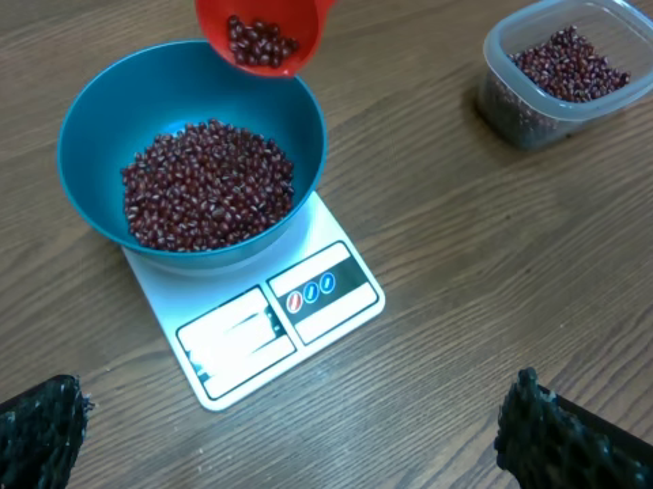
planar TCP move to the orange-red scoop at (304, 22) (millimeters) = right 2, up 75
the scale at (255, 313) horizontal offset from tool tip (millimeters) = left 32
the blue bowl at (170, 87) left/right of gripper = left
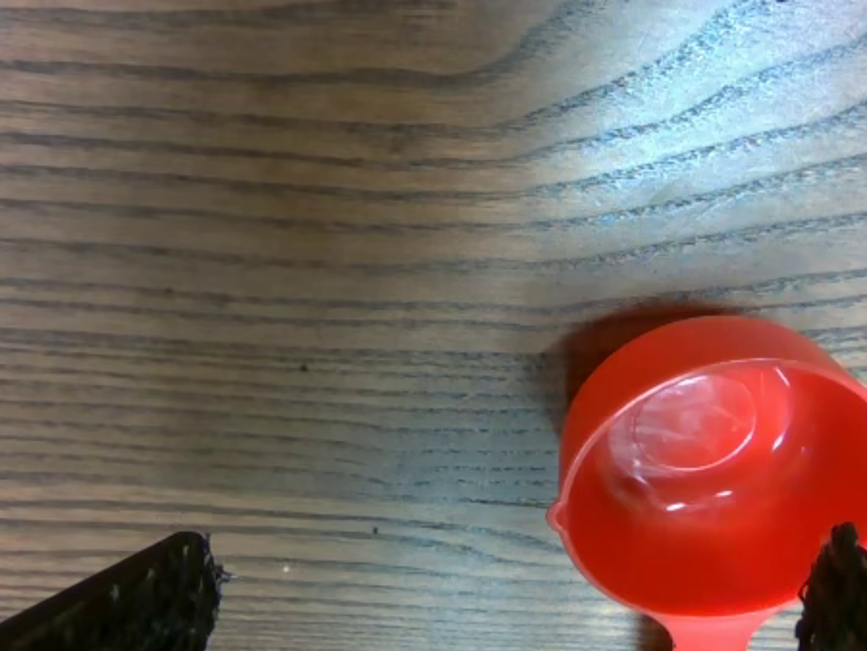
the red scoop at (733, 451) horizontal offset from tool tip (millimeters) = right 49
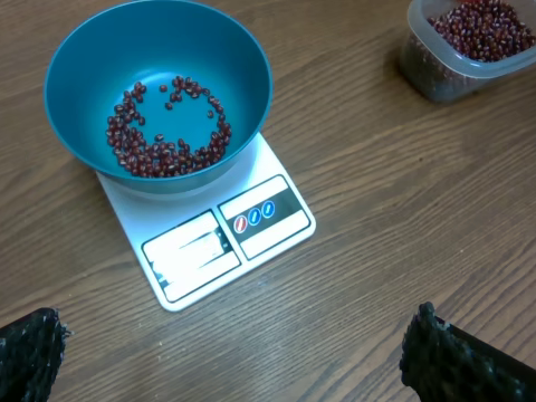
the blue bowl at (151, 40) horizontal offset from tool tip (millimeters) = left 80
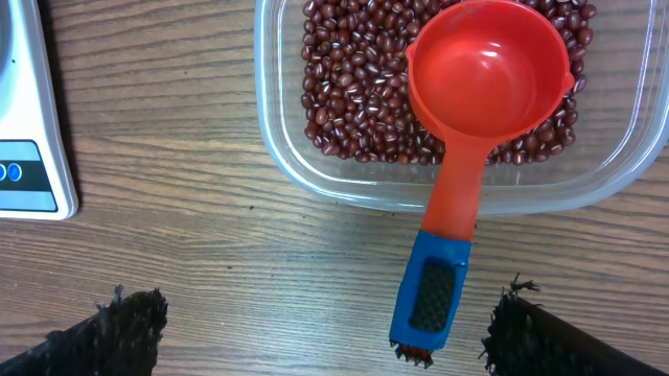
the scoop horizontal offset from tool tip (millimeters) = right 74
